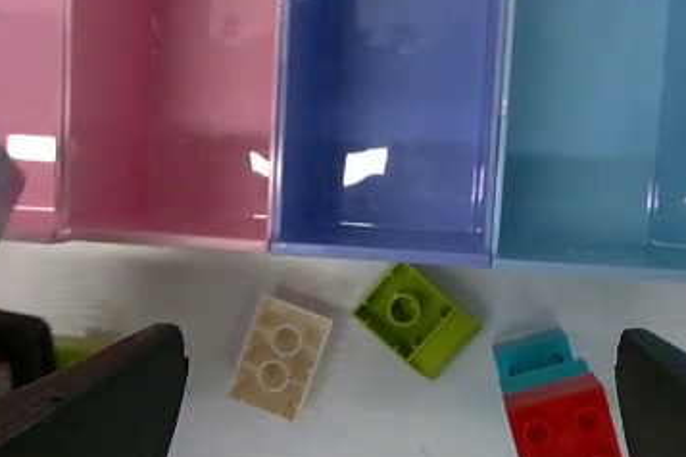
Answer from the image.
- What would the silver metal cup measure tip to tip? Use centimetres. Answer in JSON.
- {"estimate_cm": null}
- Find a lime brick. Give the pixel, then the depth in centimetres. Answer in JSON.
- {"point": [417, 317], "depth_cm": 31.1}
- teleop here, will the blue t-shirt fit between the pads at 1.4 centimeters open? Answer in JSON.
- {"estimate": null}
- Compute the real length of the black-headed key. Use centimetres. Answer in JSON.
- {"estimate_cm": null}
